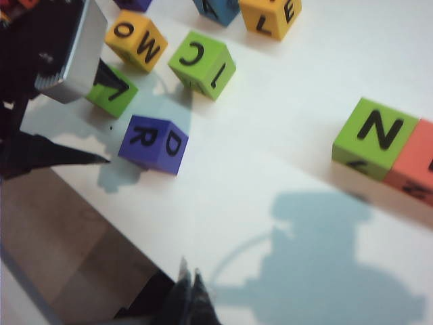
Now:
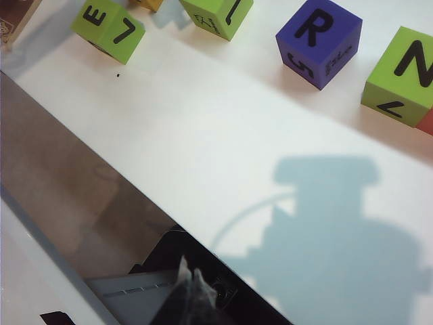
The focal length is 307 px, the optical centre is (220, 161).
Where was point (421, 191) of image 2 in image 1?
[389, 242]
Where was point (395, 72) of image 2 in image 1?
[357, 137]
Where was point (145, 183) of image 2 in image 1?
[134, 232]
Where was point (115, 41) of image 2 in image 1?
[110, 99]
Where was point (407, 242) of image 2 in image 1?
[379, 291]
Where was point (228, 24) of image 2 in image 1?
[213, 87]
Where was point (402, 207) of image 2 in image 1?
[373, 257]
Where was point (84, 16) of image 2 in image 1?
hidden
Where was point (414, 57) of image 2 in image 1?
[373, 125]
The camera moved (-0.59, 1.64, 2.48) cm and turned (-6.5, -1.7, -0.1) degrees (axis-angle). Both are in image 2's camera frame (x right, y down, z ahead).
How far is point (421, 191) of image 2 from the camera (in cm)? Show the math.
In image 1: (389, 242)
Lens distortion: small
With the camera's turn undone = (389, 242) rotated by (6.5, 1.7, 0.1) degrees = (397, 207)
Disparity in x = 397 - 421 = -24 px
Pixels from centre = 397 - 220 = 177 px
Depth = (focal length * move right - pixels from centre * move ahead) / disparity = (307 * (-0.59) - 177 * 2.48) / (-24) = (-181.13 - 438.96) / (-24) = -620.09 / (-24) = 25.8 cm
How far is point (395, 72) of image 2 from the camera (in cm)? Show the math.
In image 1: (357, 137)
Lens distortion: small
With the camera's turn undone = (357, 137) rotated by (6.5, 1.7, 0.1) degrees = (370, 101)
Disparity in y = 101 - 72 = 29 px
Pixels from centre = 101 - 161 = -60 px
Depth = (focal length * move down - pixels from centre * move ahead) / disparity = (307 * 1.64 - (-60) * 2.48) / 29 = (503.48 - (-148.8)) / 29 = 652.28 / 29 = 22.5 cm
